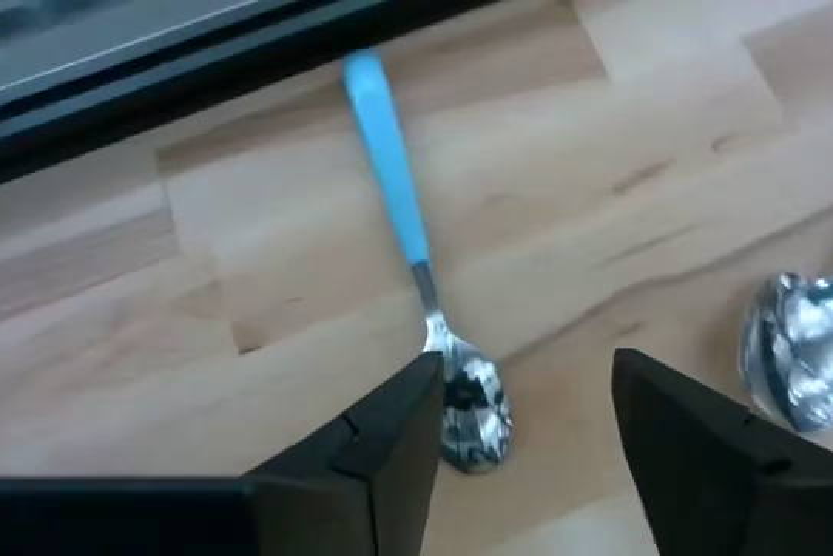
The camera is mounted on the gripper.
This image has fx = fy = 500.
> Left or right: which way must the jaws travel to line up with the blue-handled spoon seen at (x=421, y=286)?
left
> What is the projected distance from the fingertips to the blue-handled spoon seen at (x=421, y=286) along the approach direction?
2.5 inches
